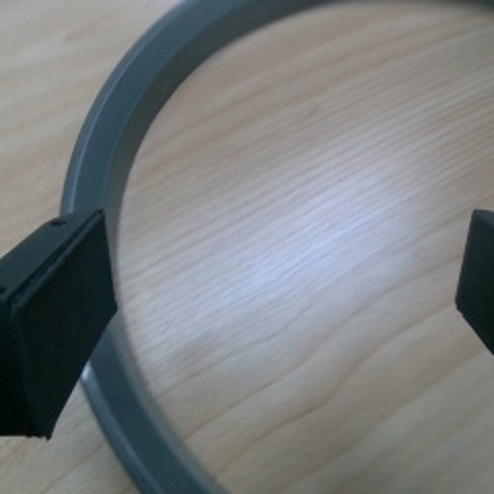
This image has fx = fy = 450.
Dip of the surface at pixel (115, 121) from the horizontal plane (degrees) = 9
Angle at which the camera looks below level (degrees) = 70
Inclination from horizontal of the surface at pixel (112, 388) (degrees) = 33
